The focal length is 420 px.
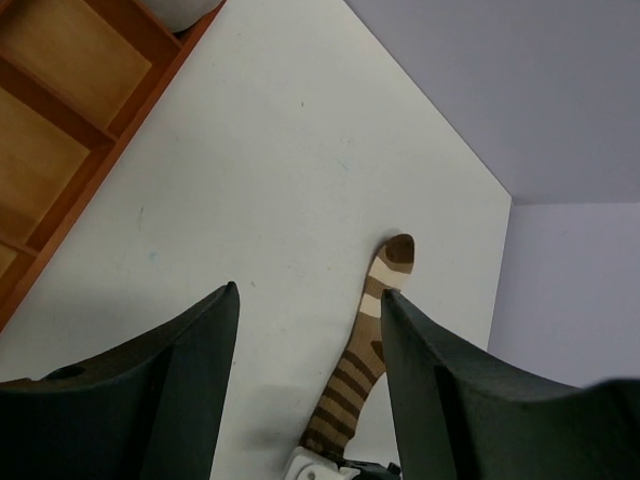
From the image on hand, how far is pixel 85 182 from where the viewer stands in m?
0.264

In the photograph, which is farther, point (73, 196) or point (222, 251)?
point (222, 251)

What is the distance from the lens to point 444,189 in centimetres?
67.3

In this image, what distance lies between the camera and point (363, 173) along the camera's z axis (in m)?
0.524

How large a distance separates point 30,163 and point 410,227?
46.1 cm

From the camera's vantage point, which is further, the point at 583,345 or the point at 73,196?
the point at 583,345

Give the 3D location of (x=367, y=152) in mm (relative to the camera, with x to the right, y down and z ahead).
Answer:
(59, -109, 527)

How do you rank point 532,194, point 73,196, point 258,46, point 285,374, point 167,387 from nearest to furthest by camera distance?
point 167,387 → point 73,196 → point 258,46 → point 285,374 → point 532,194

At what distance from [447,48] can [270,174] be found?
11.61 inches

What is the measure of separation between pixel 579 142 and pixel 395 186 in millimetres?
315

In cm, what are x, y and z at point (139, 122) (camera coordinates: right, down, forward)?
(-11.9, -7.8, 28.0)

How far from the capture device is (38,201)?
27.3cm

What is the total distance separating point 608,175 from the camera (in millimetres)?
708

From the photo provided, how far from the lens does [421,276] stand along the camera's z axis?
634 mm

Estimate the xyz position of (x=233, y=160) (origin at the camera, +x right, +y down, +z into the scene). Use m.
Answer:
(-0.078, -0.073, 0.386)

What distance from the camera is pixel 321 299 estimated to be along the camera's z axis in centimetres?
47.8

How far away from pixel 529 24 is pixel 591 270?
527 millimetres

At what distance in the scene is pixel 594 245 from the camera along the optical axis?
0.799m

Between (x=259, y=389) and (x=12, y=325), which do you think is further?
(x=259, y=389)

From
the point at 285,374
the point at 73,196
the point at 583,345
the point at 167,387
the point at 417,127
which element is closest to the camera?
the point at 167,387

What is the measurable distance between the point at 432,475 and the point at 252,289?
1.118 feet

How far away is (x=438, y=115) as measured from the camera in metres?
0.651

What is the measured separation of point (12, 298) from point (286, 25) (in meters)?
0.342
